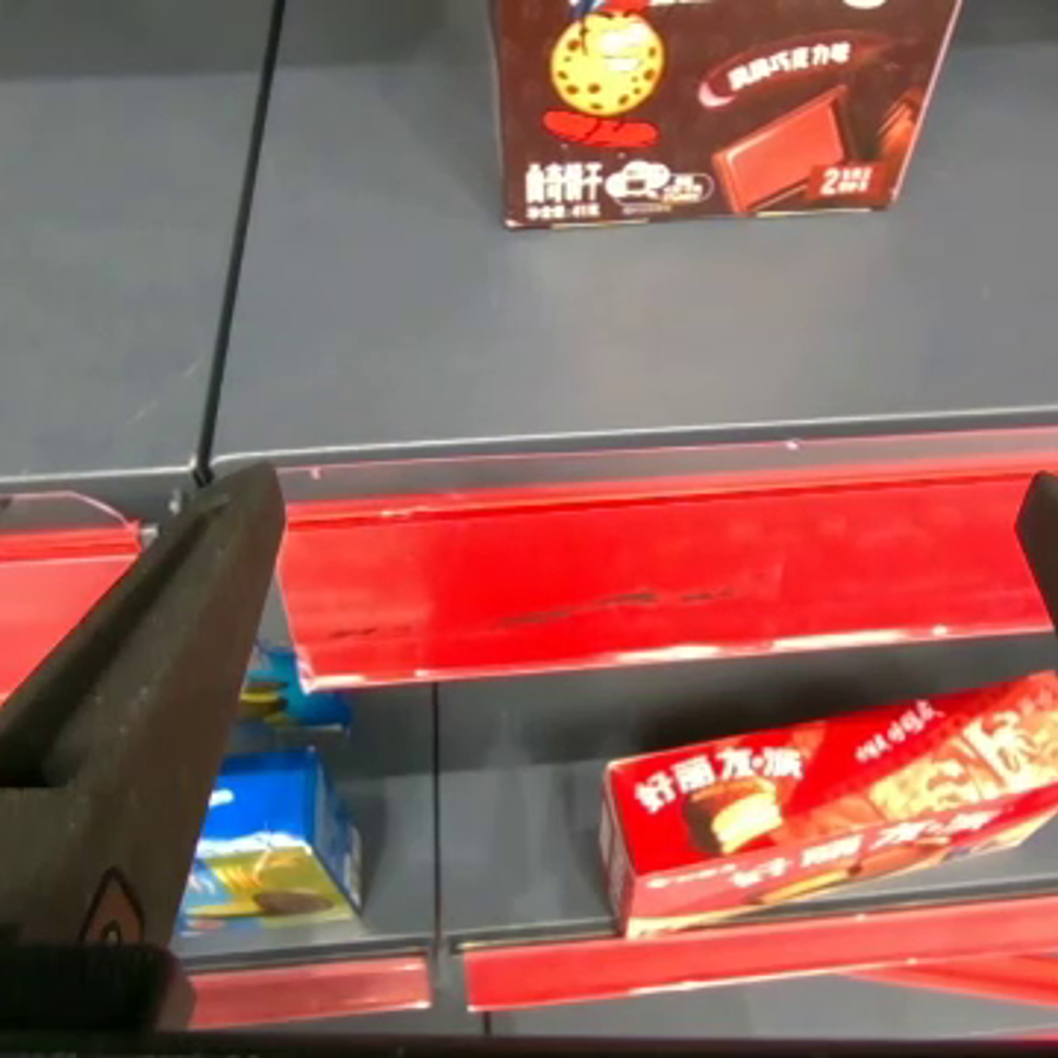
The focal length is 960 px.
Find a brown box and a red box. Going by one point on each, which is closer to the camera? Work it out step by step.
Brown box: pixel (727, 107), depth ≈ 19.3 cm
Red box: pixel (859, 794), depth ≈ 44.8 cm
Compare the depths: 19.3 < 44.8
Answer: brown box
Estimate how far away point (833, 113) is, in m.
0.197
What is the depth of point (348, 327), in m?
0.196
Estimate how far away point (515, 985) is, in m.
0.505
